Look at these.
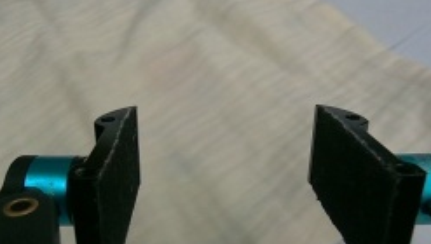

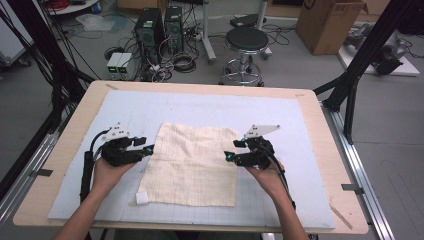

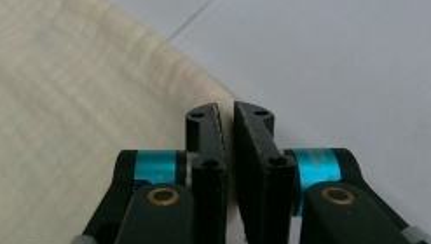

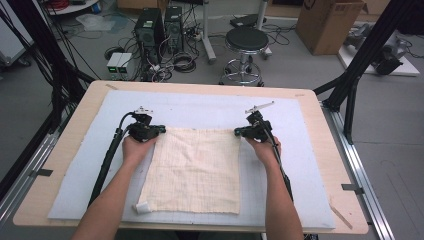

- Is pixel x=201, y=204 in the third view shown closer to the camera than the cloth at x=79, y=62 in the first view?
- Yes.
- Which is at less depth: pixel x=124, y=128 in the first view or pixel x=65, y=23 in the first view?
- Pixel x=124, y=128 in the first view.
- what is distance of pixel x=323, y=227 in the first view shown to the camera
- 16.5 centimeters.
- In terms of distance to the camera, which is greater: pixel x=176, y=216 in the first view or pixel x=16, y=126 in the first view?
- Pixel x=16, y=126 in the first view.
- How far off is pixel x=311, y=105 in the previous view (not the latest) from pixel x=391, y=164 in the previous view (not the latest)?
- 3.2 centimeters.
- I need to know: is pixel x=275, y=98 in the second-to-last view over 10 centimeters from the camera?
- Yes.
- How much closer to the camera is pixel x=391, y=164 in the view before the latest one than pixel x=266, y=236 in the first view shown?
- 3.8 centimeters.
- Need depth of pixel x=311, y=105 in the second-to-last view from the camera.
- 13.8 centimeters.
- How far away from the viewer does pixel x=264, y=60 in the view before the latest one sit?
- 14.8 centimeters.
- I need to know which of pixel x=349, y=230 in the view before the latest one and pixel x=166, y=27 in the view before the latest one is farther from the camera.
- Pixel x=166, y=27 in the view before the latest one.
